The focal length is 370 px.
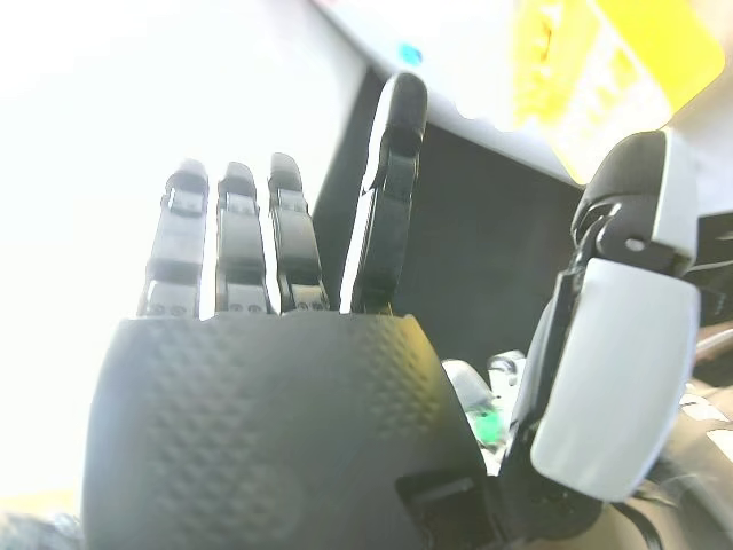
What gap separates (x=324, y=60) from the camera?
51.0cm

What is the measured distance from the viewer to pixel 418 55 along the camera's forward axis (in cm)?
46.1

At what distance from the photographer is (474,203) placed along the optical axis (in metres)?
0.78

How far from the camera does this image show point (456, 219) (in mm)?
773

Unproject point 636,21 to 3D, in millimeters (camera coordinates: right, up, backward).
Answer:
(142, 145, -180)

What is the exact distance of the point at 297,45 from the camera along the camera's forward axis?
0.45 meters

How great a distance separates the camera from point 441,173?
77.5cm

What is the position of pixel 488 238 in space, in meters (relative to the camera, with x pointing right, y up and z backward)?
(0.256, 0.120, -0.775)

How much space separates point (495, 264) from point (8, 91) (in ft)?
2.48

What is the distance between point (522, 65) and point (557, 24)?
0.05 m

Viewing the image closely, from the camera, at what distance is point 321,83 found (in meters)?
0.52

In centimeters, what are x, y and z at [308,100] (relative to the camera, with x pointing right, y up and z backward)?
(-8.4, 27.6, -51.0)

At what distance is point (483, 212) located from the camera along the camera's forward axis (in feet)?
2.55

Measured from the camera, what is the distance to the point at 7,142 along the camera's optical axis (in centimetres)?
25.6
